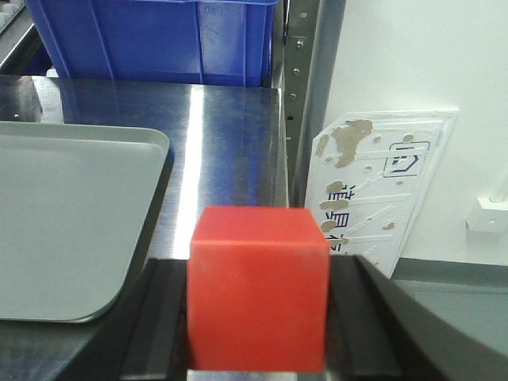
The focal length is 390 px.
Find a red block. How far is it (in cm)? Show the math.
Location: (259, 259)
Opposite edges: (188, 287), (327, 290)
Size in the image = sqrt((327 - 188)^2 + (290 - 287)^2) = 139 px
Actual size ≈ 3.3 cm
Depth = focal length * actual size / size in the image = 390 * 3.3 / 139 = 9.3 cm
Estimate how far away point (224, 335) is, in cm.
9.3
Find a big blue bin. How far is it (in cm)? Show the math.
Location: (187, 41)
Opposite edges: (44, 43), (270, 43)
Size in the image = 270 - 44 = 226 px
Actual size ≈ 31.2 cm
Depth = focal length * actual size / size in the image = 390 * 31.2 / 226 = 53.8 cm
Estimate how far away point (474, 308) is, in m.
1.209
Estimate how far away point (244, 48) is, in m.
0.536
